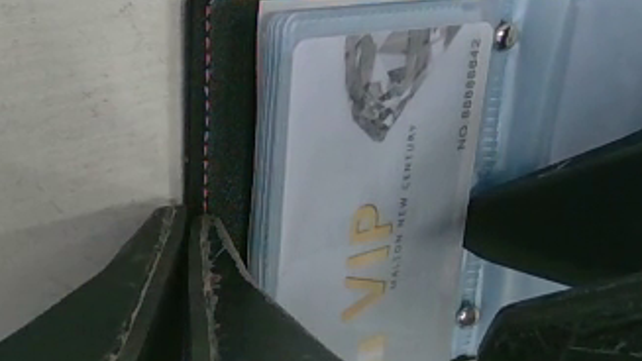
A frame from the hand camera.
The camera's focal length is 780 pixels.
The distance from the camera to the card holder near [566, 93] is 18.5 cm.
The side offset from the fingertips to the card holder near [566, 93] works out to 9.0 cm to the right.
